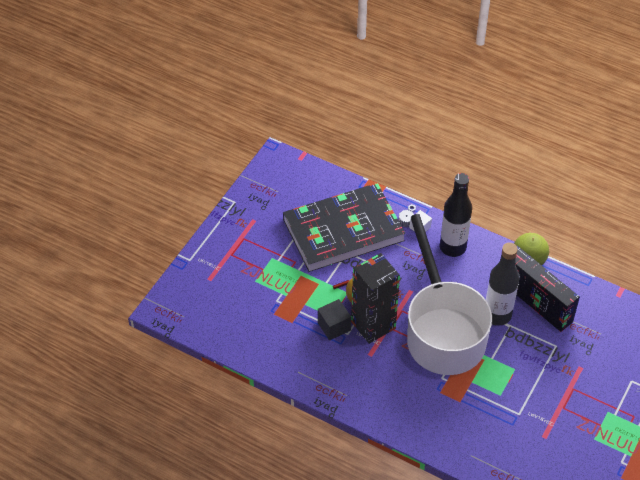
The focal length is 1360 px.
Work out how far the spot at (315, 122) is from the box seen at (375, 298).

151cm

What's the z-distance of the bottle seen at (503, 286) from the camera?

276cm

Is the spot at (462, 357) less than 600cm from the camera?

yes

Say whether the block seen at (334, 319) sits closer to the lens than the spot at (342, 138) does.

yes

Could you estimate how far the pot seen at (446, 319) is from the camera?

288cm

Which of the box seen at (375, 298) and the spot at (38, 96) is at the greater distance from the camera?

the spot at (38, 96)

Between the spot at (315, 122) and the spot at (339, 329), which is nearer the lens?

the spot at (339, 329)

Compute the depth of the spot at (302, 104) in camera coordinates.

419cm

